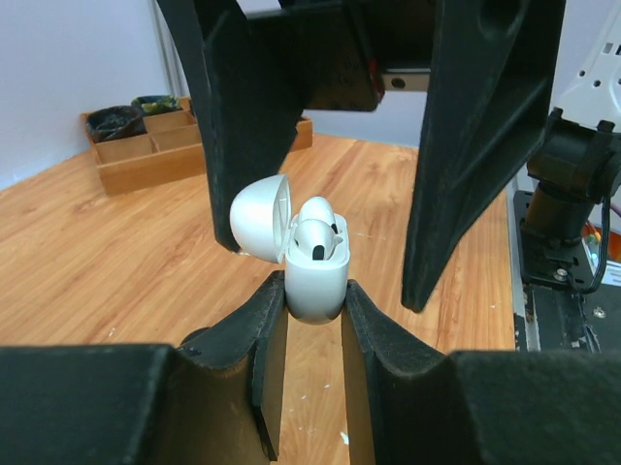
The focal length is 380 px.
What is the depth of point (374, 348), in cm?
7.8
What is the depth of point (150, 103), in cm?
69.4
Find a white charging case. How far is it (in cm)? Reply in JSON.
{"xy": [264, 227], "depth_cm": 11.1}
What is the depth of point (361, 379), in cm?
7.7
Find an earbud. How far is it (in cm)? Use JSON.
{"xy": [313, 236], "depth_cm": 11.7}
